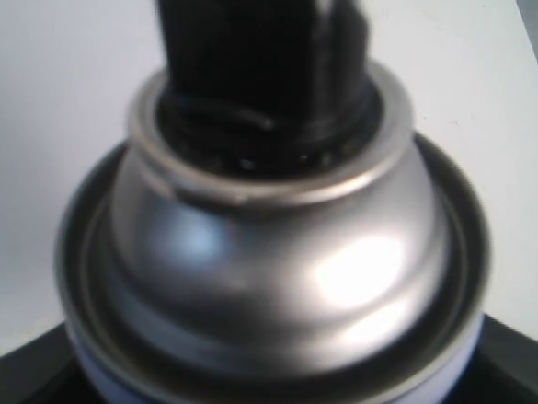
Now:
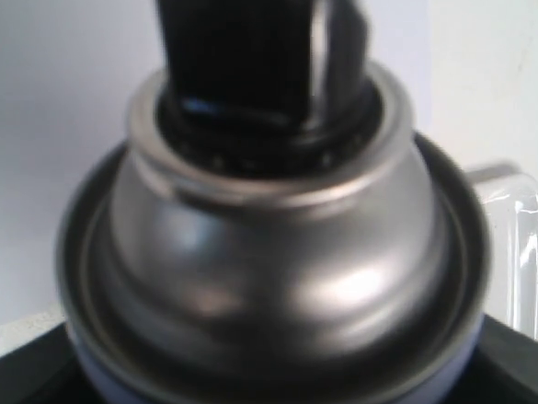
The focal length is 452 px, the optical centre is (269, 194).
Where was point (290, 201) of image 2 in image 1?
moved
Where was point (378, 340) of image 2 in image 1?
moved
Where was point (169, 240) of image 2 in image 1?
moved
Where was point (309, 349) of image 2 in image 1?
moved
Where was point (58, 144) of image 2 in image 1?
out of view
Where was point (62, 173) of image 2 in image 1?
out of view
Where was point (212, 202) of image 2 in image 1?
moved
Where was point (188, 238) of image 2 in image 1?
moved
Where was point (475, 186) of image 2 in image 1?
hidden
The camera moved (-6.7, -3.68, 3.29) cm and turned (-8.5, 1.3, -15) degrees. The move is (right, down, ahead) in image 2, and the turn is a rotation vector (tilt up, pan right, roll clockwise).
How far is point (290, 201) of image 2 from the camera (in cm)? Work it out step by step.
Same point in image 1: it moved, so can't triangulate
Depth by eye: about 6.4 cm
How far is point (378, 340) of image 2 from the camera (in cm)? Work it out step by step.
Same point in image 1: it moved, so can't triangulate
Depth by eye: about 6.9 cm
